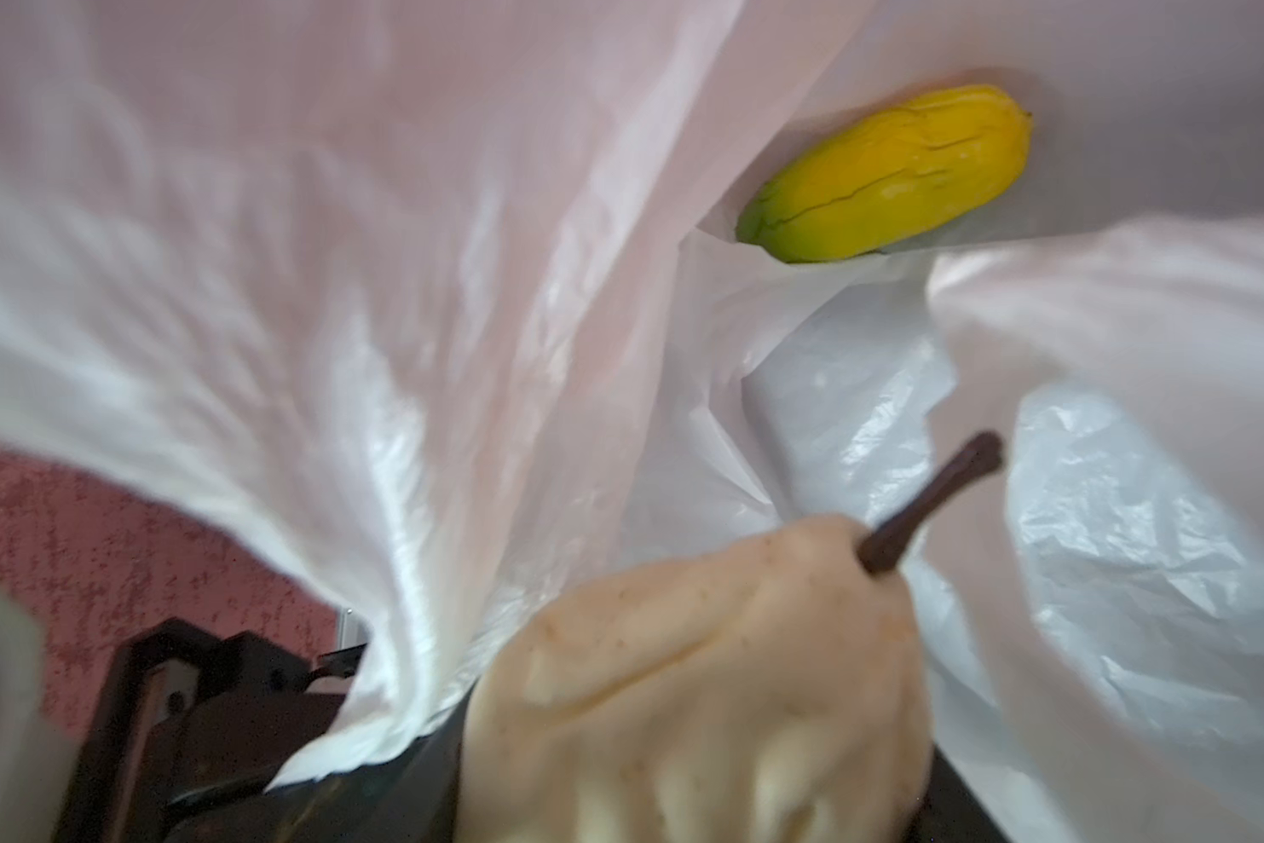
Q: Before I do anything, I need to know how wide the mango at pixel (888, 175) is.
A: 0.05m
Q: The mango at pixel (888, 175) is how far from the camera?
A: 0.22m
